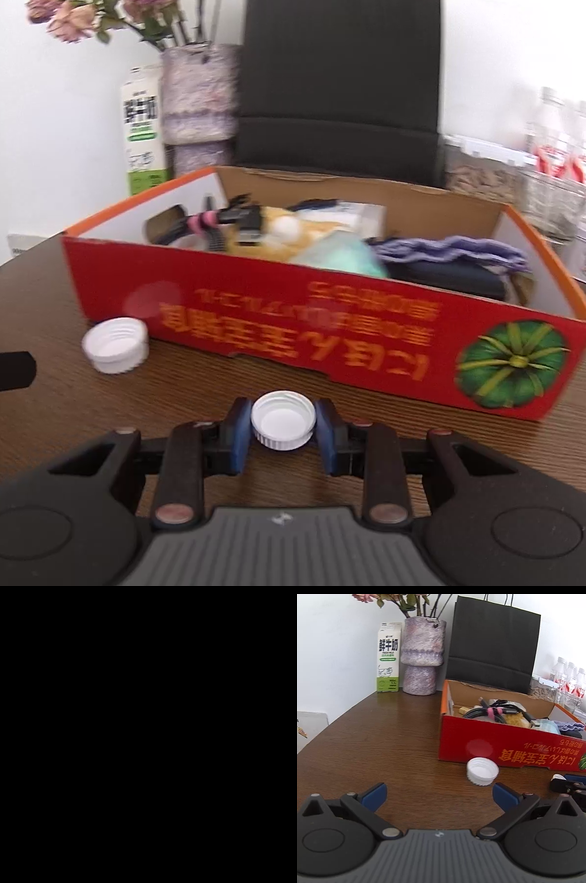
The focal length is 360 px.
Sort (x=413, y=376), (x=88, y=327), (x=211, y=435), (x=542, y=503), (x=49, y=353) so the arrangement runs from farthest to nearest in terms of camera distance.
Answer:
(x=88, y=327), (x=49, y=353), (x=413, y=376), (x=211, y=435), (x=542, y=503)

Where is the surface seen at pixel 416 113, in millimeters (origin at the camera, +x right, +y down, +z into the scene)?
(137, -201, 354)

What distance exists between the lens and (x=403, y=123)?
0.367m

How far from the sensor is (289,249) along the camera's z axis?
0.748 ft

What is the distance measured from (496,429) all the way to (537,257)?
0.132 m

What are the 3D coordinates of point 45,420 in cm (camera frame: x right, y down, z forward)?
(-13.9, 6.9, 16.0)

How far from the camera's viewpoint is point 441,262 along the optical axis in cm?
18.6

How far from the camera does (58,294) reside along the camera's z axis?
28.3 cm

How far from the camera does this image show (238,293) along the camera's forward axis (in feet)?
0.600

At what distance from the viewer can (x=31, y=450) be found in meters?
0.141

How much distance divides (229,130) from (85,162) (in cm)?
45.1

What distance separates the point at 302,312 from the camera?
17.7 centimetres

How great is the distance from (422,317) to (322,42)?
370 millimetres

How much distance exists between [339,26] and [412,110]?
136 millimetres

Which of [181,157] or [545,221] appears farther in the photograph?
[181,157]

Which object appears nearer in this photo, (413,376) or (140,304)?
(413,376)

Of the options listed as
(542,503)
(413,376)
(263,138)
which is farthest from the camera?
(263,138)

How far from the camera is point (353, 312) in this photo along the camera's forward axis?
0.168 m

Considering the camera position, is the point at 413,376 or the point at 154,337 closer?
the point at 413,376

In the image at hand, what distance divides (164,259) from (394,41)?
350 mm

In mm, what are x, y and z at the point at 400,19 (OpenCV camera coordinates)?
(120, -306, 308)

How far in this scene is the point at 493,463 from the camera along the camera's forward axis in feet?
0.223

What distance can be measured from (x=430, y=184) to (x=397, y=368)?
284 mm
